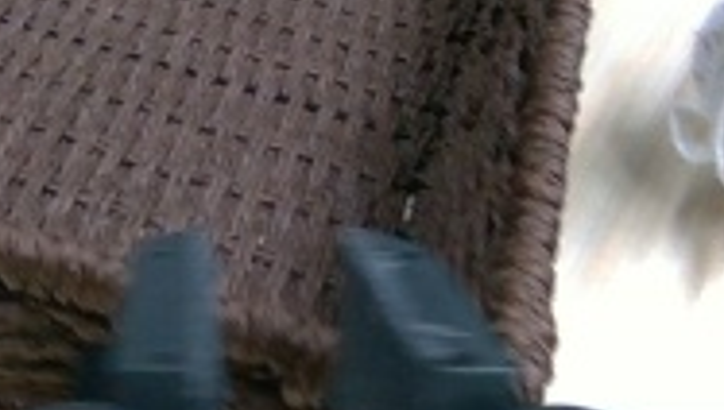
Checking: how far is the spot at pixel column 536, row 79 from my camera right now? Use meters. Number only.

0.175

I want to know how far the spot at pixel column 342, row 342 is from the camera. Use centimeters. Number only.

9.5

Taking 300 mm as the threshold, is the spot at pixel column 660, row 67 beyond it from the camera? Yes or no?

yes

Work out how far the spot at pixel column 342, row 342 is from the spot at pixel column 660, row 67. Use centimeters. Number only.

34.9

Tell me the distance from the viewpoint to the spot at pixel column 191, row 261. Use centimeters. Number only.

9.4

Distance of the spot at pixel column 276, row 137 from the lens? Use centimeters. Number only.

30.8

